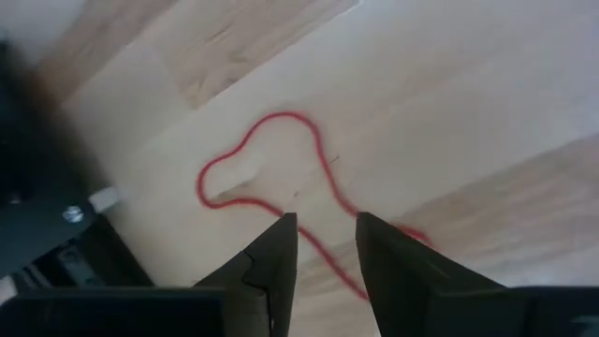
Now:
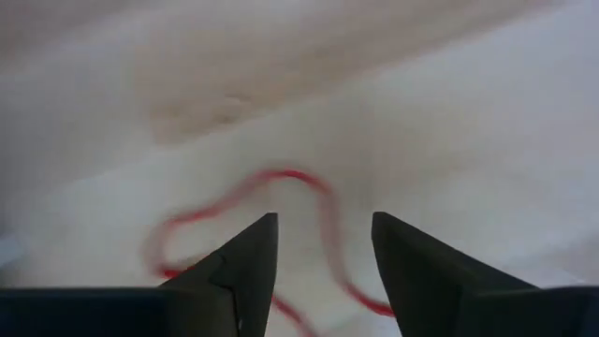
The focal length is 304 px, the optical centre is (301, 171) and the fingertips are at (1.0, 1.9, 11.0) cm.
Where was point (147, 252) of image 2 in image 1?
[197, 190]
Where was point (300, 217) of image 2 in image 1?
[297, 148]
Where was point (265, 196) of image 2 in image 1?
[270, 133]
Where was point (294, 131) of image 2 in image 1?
[282, 78]
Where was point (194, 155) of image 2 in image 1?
[214, 113]
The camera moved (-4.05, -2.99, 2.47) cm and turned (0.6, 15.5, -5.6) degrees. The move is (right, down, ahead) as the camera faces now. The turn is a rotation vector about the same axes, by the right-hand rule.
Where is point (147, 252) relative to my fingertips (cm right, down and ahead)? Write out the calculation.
Same point in image 1: (197, 190)
Lens distortion: small
Without the rotation = (197, 190) rotated by (-0.6, -15.5, 5.6) degrees = (91, 180)
Disparity in y = 180 - 252 = -72 px
Pixels from centre = 180 - 171 = 9 px
Depth = (focal length · move down - pixels from centre · move ahead) / disparity = (304 · (-2.99) - 9 · 2.47) / (-72) = (-908.96 - 22.23) / (-72) = -931.19 / (-72) = 12.9 cm
Right of the camera = (x - centre x) · depth / focal length = (147 - 301) · 12.9 / 304 = -6.5 cm
Down from the camera = (y - centre y) · depth / focal length = (252 - 171) · 12.9 / 304 = 3.4 cm
Offset = (right, down, depth) - fingertips = (-6.5, 3.4, 12.9) - (1.0, 1.9, 11.0) = (-7.5, 1.5, 1.9) cm
Would closing now pinch that exact spot? no
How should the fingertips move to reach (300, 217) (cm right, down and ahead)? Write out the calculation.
Same point in image 1: (297, 148)
Lens distortion: small
Without the rotation = (297, 148) rotated by (-0.6, -15.5, 5.6) degrees = (215, 146)
Disparity in x = 215 - 300 = -85 px
Pixels from centre = 215 - 301 = -86 px
Depth = (focal length · move right - pixels from centre · move ahead) / disparity = (304 · (-4.05) - (-86) · 2.47) / (-85) = (-1231.2 - (-212.42)) / (-85) = -1018.78 / (-85) = 12.0 cm
Right of the camera = (x - centre x) · depth / focal length = (300 - 301) · 12.0 / 304 = 0.0 cm
Down from the camera = (y - centre y) · depth / focal length = (217 - 171) · 12.0 / 304 = 1.8 cm
Offset = (right, down, depth) - fingertips = (0.0, 1.8, 12.0) - (1.0, 1.9, 11.0) = (-1.0, -0.1, 1.0) cm
Would closing now pinch that exact spot? maybe
